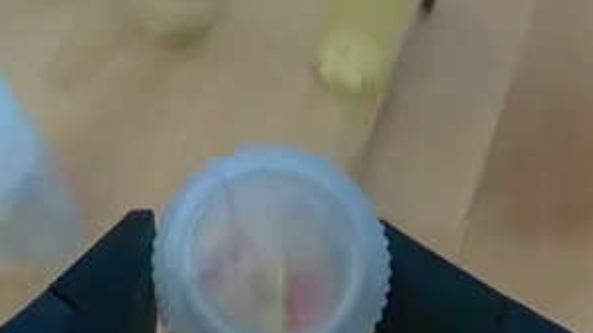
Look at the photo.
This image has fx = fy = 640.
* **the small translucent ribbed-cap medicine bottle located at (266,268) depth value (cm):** 9.0
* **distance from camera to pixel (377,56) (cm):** 19.9
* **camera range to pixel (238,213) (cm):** 9.0
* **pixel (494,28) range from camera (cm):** 27.3
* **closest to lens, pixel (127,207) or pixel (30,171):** pixel (30,171)
